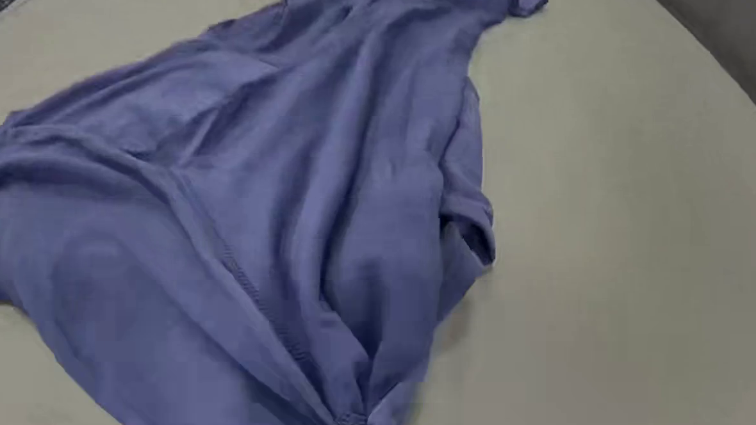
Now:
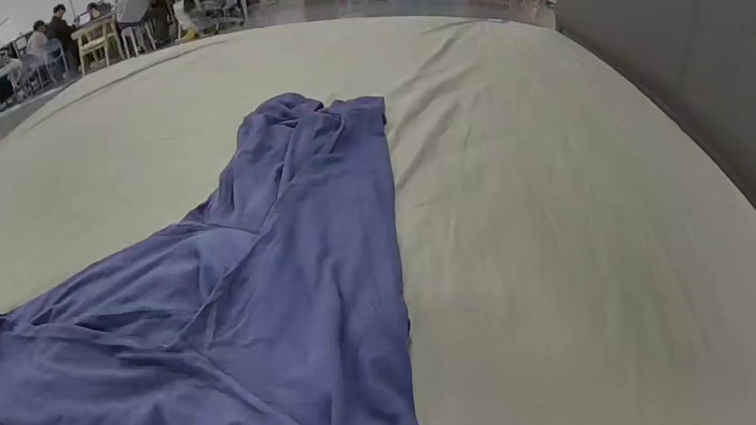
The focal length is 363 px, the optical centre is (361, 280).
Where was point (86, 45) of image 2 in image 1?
out of view
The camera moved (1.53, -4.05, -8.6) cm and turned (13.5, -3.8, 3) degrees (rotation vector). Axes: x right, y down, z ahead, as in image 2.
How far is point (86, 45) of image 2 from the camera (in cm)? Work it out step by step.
Same point in image 1: out of view, so can't triangulate
Depth ≈ 336.9 cm
